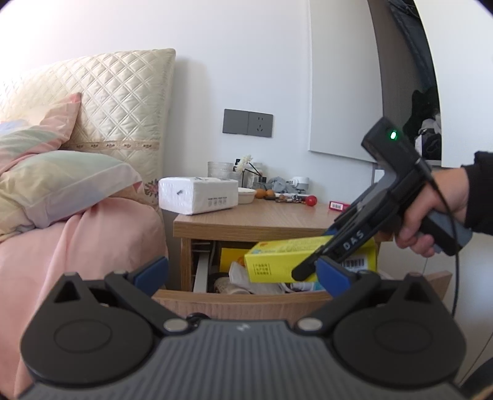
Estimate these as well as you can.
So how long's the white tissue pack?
The object referred to as the white tissue pack is roughly 0.154 meters long.

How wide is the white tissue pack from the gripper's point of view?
The span of the white tissue pack from edge to edge is 0.058 meters.

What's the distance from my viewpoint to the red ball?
Seen from the camera, the red ball lies at a depth of 0.582 meters.

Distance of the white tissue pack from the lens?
The camera is separated from the white tissue pack by 0.357 meters.

